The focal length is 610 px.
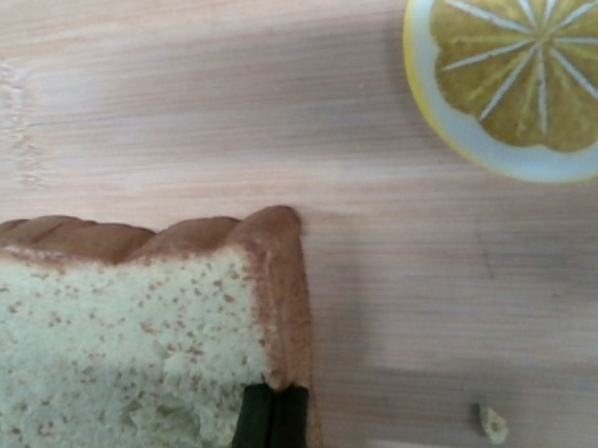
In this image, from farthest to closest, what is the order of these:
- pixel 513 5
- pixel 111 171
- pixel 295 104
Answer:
pixel 111 171, pixel 295 104, pixel 513 5

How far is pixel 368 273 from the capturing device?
15.3 centimetres

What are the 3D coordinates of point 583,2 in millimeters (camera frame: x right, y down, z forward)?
(55, -43, 114)

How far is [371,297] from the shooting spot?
0.155 m

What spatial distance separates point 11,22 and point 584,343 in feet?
0.544

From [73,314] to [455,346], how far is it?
0.325 ft

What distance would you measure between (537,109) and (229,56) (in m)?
0.071

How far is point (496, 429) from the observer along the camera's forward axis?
0.158m

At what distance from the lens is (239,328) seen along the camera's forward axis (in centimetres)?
14.9

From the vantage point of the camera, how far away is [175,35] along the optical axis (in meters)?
0.147

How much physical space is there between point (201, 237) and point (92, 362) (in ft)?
0.158

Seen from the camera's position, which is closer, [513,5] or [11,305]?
[513,5]

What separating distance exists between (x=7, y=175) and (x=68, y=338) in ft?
0.172

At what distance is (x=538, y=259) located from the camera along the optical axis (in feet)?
0.453

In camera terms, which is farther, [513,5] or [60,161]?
[60,161]

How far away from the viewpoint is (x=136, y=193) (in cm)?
16.7

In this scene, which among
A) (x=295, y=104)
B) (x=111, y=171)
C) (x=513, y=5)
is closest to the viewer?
(x=513, y=5)

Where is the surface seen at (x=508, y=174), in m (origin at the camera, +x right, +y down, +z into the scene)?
(0.046, -0.011, 0.131)

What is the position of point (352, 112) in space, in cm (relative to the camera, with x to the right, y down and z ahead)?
(1.2, -2.6, 14.0)

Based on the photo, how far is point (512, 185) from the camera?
13.4 cm

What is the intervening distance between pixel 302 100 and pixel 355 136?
15 millimetres

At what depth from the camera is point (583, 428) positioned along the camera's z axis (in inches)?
5.91

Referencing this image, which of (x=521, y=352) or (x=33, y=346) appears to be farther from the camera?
(x=33, y=346)
